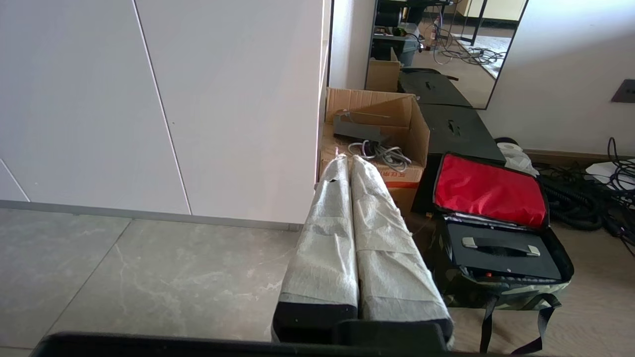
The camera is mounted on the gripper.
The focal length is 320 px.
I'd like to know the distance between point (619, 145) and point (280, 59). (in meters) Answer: ~1.553m
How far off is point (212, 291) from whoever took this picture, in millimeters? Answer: It's 859mm away.
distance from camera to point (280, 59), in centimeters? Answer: That's 63.2cm.
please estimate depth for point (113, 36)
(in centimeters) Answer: Maybe 63.2cm.
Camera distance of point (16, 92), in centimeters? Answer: Approximately 73.1cm.
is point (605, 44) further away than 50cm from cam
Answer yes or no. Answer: yes
